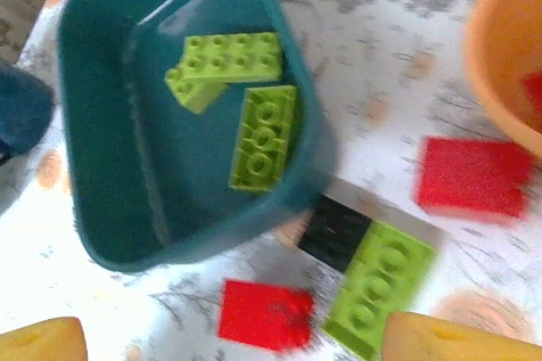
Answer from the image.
If this image were projected onto a thin translucent screen, which side of the red lego at (262, 316) would the longer lime green brick at (388, 268) seem to be on, left or right, to someone standing beside the projector?
right

Which side of the red lego at (262, 316) would I tap, left or right as seen in the image, to move it farther from the longer lime green brick at (388, 268)?
right

